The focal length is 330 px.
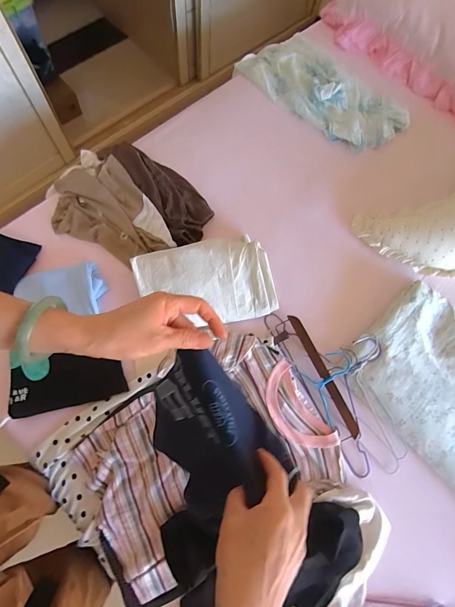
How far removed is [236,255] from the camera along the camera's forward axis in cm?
81.3

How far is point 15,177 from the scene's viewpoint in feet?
4.164

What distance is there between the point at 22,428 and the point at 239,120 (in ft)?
3.494

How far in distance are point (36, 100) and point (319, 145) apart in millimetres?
930

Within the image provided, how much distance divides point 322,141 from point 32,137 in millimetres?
998

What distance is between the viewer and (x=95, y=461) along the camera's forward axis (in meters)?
0.712

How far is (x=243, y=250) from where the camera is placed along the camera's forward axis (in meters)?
0.820

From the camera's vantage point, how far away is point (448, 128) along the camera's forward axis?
1110 millimetres

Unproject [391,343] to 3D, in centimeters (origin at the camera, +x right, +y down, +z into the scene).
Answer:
(39.2, 9.6, 79.1)

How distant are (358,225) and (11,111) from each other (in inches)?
44.58

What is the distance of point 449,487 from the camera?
744 mm

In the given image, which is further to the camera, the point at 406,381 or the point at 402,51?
the point at 402,51

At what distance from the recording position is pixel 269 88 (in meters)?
1.099

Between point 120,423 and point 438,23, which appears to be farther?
point 438,23

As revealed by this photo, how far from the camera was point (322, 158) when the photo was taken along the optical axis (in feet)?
3.446

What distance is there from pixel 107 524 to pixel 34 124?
1222 millimetres

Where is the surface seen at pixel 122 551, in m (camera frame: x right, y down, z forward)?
(-0.210, 0.494, 0.659)

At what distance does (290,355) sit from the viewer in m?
0.815

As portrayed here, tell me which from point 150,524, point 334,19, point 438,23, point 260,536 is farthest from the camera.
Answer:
point 334,19

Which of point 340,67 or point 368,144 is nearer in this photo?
point 368,144

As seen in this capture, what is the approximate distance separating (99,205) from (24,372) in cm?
45.8

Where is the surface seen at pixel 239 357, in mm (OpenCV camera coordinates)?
(28, 128, 790)

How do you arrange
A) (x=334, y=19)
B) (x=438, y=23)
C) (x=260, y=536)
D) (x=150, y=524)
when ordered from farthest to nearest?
(x=334, y=19) → (x=438, y=23) → (x=150, y=524) → (x=260, y=536)
